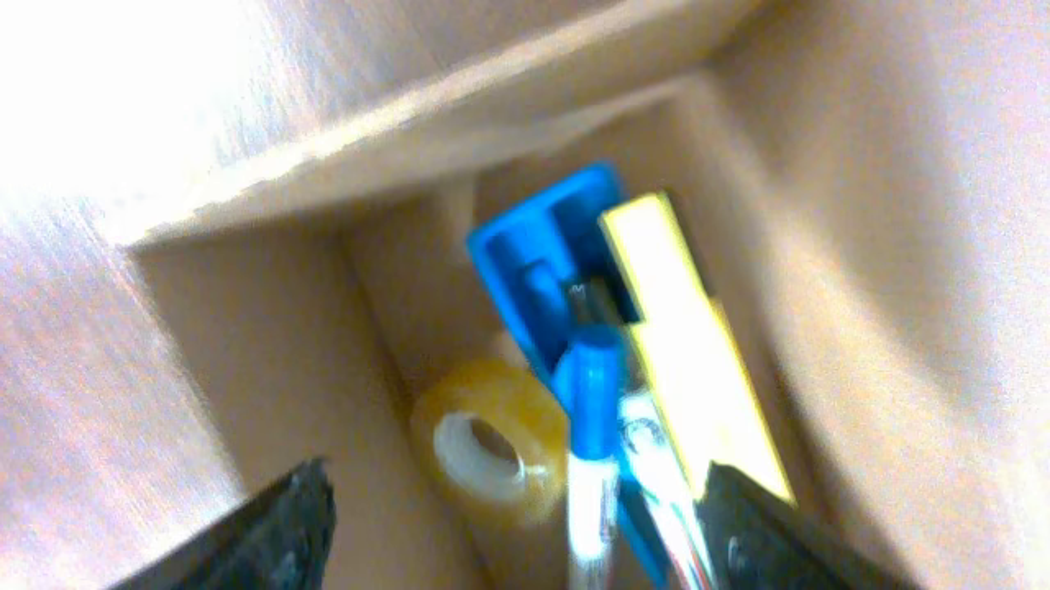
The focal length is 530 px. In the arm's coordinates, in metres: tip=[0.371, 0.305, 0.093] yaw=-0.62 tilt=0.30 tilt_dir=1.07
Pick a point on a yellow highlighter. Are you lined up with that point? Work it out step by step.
Yellow highlighter: pixel (691, 359)
Where the gripper would land: (530, 364)
Error right in the picture: about 0.048 m
Error up in the picture: about 0.007 m
Picture right, in the arm's axes = (cos(yaw), sin(yaw)) = (cos(-0.62), sin(-0.62)) = (0.814, -0.581)
Picture up, in the arm's axes = (-sin(yaw), cos(yaw)) = (0.581, 0.814)
Move = error right * picture right + error up * picture up = 0.048 * (0.814, -0.581) + 0.007 * (0.581, 0.814) = (0.043, -0.022) m
Target = tip + move = (0.371, 0.305) + (0.043, -0.022) = (0.414, 0.283) m
Distance to move = sqrt(0.043^2 + (-0.022)^2) = 0.048 m
Lined up (within 0.02 m)? 0.048 >= 0.02, so no
